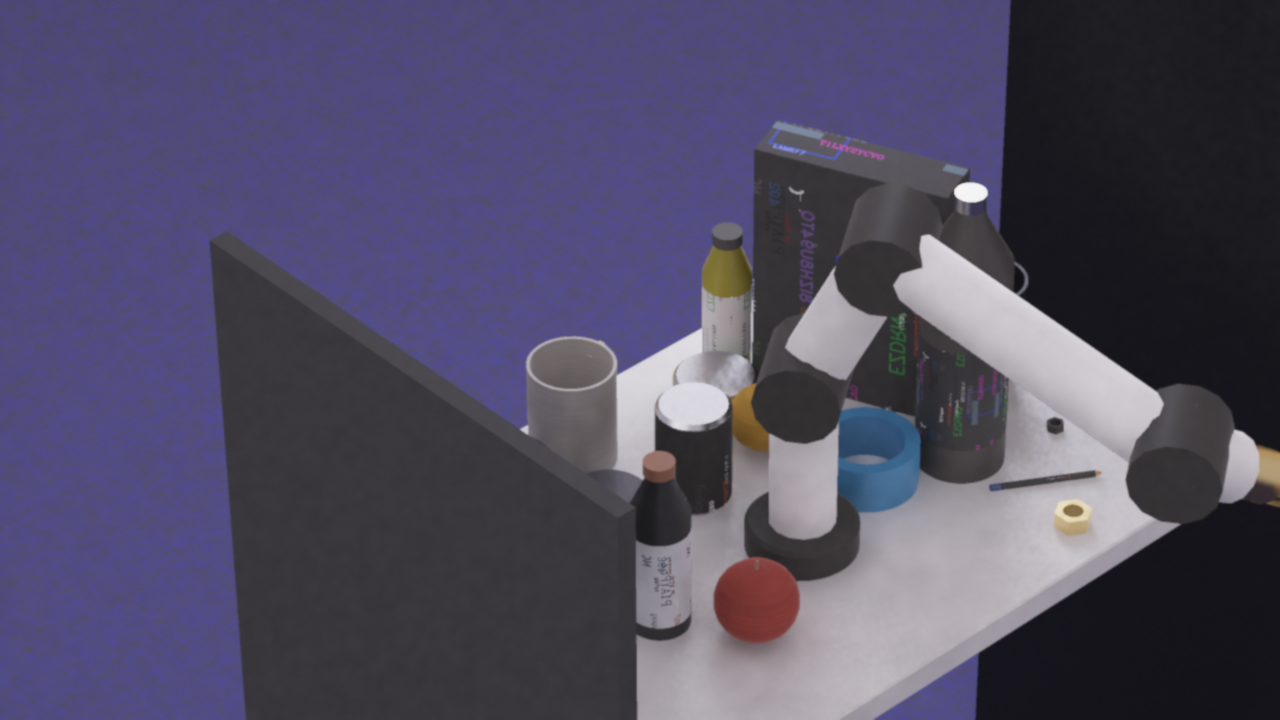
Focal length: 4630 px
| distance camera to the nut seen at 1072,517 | 4.39 m |
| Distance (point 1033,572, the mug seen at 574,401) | 0.46 m |
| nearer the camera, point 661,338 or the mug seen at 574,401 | the mug seen at 574,401 |
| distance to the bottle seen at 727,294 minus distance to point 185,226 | -1.72 m |
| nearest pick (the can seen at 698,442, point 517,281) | the can seen at 698,442 |
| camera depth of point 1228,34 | 4.57 m |
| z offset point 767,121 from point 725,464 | 2.07 m |
